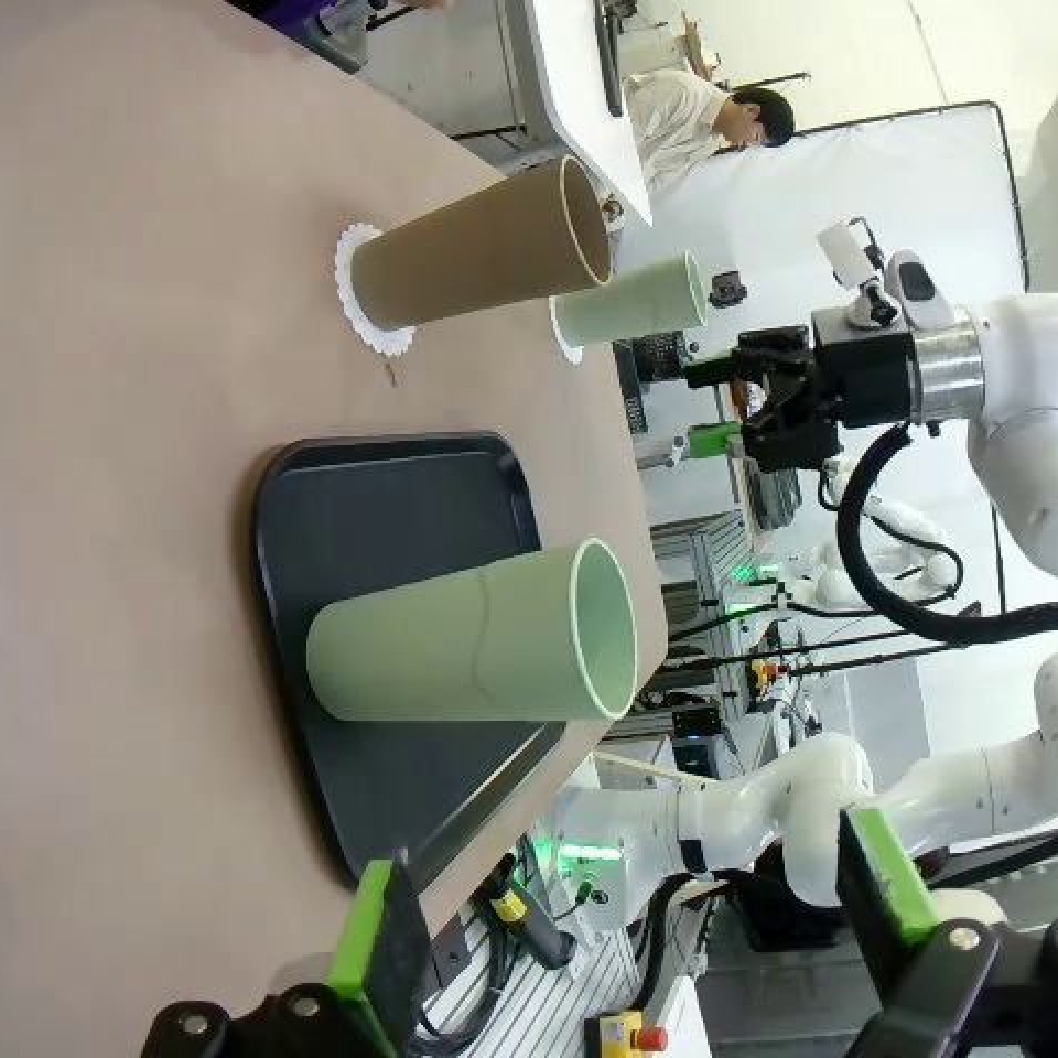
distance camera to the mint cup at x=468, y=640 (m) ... 0.35
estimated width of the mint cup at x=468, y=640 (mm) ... 73
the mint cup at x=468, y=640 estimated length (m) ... 0.17
